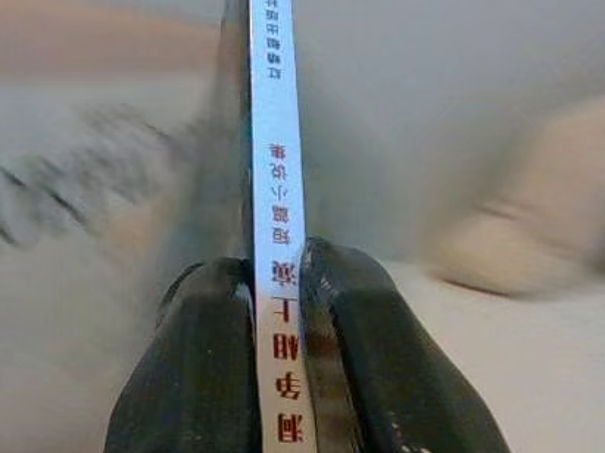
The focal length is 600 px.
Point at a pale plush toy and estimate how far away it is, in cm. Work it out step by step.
Position in the image: (601, 190)
Edge pixels: (559, 114), (566, 284)
Apparent span = √((566 − 559)² + (284 − 114)²) = 170 px
Actual span ≈ 26.5 cm
Depth = focal length × actual span ÷ apparent span = 600 × 26.5 ÷ 170 = 93.5 cm
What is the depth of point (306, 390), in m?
0.087
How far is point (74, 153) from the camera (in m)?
0.536
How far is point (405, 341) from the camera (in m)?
0.068
